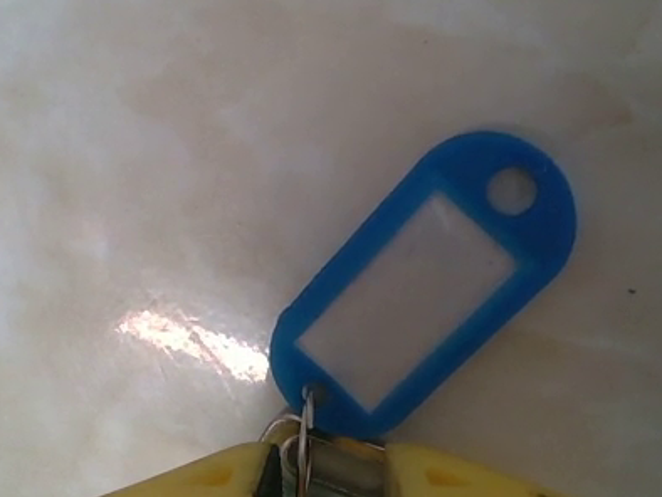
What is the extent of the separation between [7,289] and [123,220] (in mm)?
26

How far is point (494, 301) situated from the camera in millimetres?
86

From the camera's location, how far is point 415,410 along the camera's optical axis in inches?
3.70

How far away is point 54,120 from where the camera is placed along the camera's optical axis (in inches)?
3.85

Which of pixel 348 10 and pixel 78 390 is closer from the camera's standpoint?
pixel 348 10

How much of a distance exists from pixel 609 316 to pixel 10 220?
0.089 metres

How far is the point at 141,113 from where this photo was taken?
9.4 centimetres

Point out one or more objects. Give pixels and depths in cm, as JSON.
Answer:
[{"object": "keys", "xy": [425, 287], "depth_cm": 8.9}]

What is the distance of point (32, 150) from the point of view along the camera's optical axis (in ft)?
0.328

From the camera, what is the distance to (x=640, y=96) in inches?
2.98

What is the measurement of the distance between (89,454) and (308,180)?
0.204 ft

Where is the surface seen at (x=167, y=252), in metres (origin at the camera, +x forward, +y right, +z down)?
(0.098, -0.024, 0.001)

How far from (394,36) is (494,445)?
5.7cm

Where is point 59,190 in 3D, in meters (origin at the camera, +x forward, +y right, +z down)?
(0.101, -0.042, -0.009)

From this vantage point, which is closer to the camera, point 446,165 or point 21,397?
point 446,165

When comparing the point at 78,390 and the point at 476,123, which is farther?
the point at 78,390

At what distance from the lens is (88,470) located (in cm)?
11.3

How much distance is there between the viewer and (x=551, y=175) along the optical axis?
0.080 m
